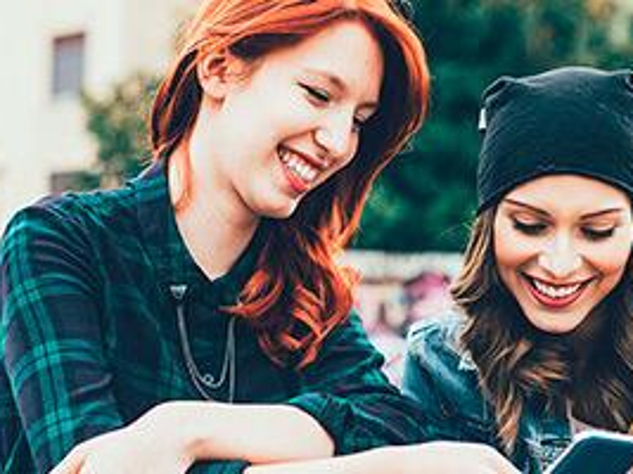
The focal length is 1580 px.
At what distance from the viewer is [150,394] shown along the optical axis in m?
1.46

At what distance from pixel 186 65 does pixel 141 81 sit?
897 centimetres

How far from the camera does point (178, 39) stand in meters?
1.64

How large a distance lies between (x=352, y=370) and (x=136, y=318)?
0.76 ft

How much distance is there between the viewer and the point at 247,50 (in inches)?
58.3

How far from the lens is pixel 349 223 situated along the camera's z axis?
1.66 m

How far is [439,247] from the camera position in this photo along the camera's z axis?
33.3 feet

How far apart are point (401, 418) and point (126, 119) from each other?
912 cm

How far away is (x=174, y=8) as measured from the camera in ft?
37.5

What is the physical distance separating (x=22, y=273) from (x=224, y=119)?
252 millimetres

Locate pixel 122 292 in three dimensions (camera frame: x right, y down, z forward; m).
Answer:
(-0.18, 0.05, 1.45)

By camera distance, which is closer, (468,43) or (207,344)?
(207,344)

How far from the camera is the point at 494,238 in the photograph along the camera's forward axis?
165 centimetres

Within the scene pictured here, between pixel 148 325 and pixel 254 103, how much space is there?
0.76 feet

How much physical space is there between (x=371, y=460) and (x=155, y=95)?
0.52 meters

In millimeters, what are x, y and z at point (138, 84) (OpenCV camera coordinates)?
(-1185, -1021, 10594)

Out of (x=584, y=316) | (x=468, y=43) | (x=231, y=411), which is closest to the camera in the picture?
(x=231, y=411)

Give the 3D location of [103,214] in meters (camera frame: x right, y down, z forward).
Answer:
(-0.20, -0.02, 1.49)

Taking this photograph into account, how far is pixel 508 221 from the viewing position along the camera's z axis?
1616 millimetres

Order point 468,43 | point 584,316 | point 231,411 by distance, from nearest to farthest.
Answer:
point 231,411 → point 584,316 → point 468,43

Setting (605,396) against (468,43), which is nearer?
(605,396)

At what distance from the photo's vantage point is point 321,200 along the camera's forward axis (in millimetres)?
1632
